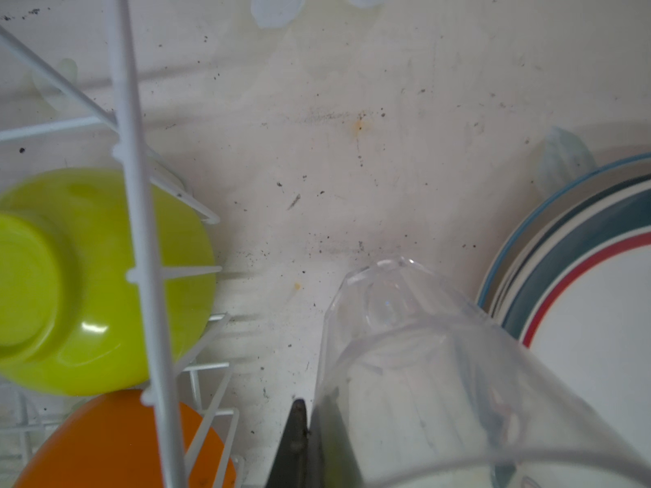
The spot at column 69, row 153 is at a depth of 18.1 cm.
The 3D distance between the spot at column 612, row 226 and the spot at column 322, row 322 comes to 15.1 cm.
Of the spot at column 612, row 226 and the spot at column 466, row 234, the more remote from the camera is the spot at column 466, row 234.
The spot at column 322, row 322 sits 17.1 cm from the camera.
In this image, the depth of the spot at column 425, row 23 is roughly 17.6 cm.
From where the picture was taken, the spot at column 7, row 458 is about 17.5 cm away.
